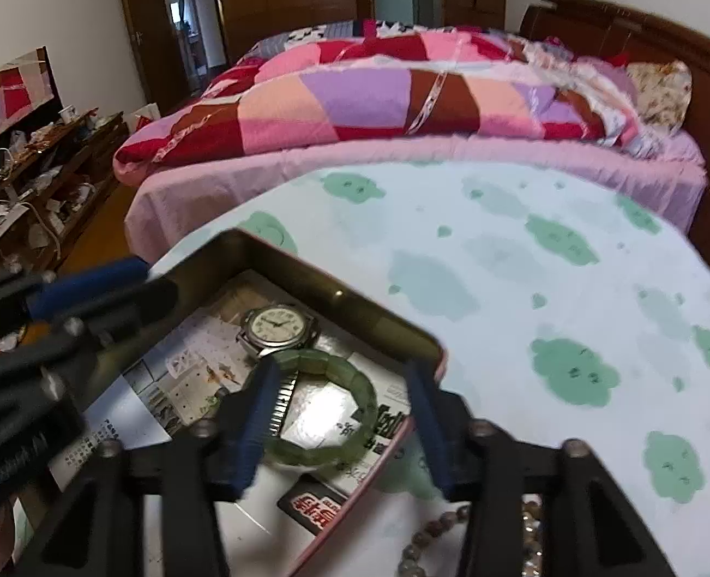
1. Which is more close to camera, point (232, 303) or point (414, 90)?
The closer one is point (232, 303).
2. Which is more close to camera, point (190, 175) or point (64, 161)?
The closer one is point (190, 175).
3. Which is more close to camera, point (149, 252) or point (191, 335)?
The closer one is point (191, 335).
